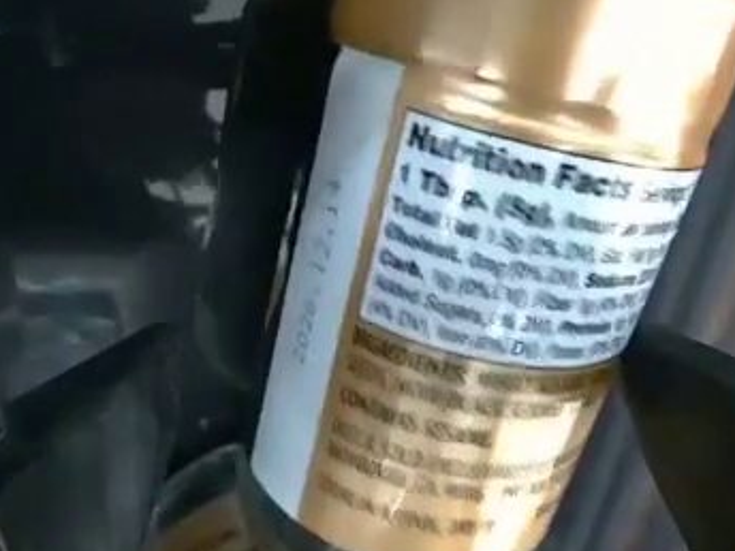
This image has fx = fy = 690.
<question>Depth ordering question: the surface at [308, 118] in front of the surface at [317, 315] relative to the camera? Reply YES or NO.</question>
<answer>NO.</answer>
<question>How far is the surface at [338, 167] from me, looking through this camera in cm?</question>
<answer>8.6 centimetres.</answer>
<question>Let me know how far beyond the surface at [616, 33] the surface at [7, 150] sits along the viewing direction. Answer in cm.</question>
<answer>3.7 centimetres.</answer>
<question>I want to know how far the surface at [340, 178] is from the camera. Answer in cm.</question>
<answer>8.6 centimetres.</answer>
<question>Estimate the camera's range to the surface at [556, 1]. Answer in cm.</question>
<answer>7.2 centimetres.</answer>
